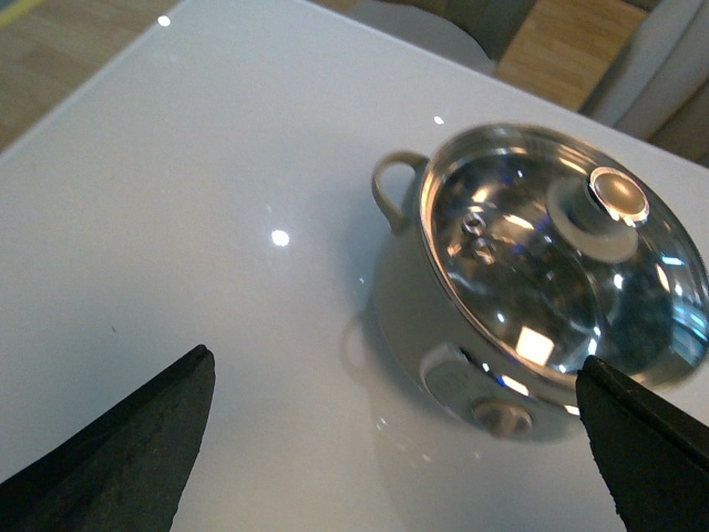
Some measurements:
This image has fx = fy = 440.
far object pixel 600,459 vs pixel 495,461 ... Pixel 495,461.
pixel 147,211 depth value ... 42.5 cm.
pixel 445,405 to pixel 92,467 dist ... 28.2 cm.
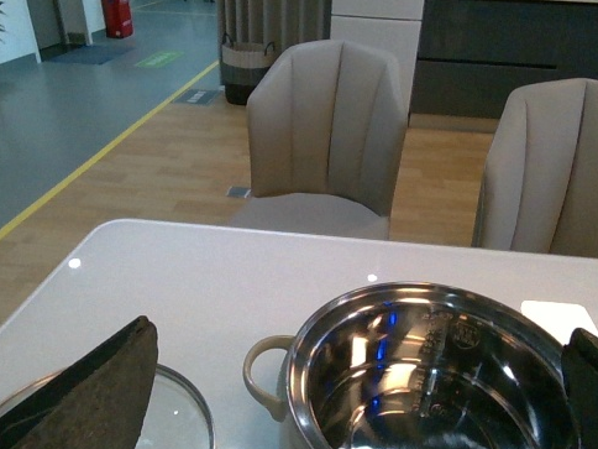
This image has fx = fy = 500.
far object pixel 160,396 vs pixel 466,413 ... Pixel 160,396.
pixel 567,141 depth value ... 109.0 cm.
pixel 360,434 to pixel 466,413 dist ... 10.0 cm.
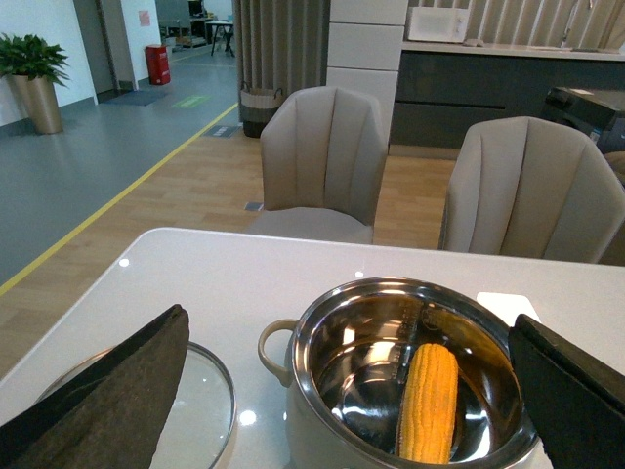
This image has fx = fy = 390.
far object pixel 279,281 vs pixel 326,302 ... Pixel 279,281.
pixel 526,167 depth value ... 110.4 cm.
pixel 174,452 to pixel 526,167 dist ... 111.5 cm.
